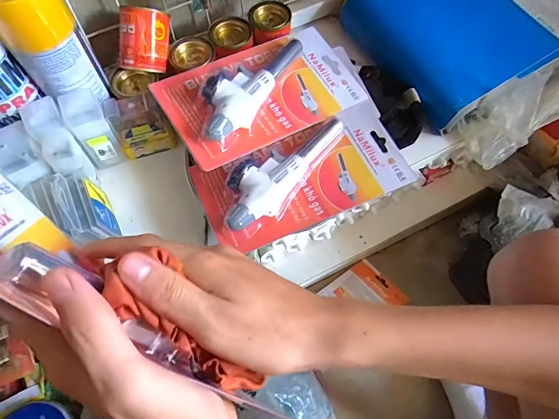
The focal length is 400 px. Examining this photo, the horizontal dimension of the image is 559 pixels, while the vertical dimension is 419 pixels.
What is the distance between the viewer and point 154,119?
486 mm

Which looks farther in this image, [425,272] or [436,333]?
[425,272]

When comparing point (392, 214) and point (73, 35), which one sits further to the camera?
point (392, 214)

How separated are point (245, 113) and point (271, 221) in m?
0.11

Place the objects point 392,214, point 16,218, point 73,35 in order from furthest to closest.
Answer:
1. point 392,214
2. point 73,35
3. point 16,218

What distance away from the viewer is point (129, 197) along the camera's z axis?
1.581ft

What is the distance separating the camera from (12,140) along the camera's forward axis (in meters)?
0.41

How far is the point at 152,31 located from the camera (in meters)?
0.47

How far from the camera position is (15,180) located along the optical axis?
0.41 m

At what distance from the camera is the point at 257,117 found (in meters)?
0.44

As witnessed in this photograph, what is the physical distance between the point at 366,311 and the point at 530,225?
1.720ft

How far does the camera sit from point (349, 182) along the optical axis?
1.439ft

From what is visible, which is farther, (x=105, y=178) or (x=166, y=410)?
(x=105, y=178)

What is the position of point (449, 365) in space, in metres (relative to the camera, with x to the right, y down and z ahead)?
(0.098, 0.090, 0.232)

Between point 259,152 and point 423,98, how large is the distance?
0.721 ft

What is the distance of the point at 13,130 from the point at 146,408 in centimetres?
35.9

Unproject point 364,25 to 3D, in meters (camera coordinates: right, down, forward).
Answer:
(0.118, -0.255, 0.560)

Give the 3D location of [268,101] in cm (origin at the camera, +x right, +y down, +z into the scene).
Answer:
(-1.3, -12.0, 45.0)

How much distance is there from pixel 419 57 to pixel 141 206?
39.4 cm

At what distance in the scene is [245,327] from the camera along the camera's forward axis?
0.22 metres

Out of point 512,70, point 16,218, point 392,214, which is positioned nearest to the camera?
point 16,218

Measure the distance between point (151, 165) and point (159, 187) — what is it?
0.112ft

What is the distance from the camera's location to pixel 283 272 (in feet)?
2.44
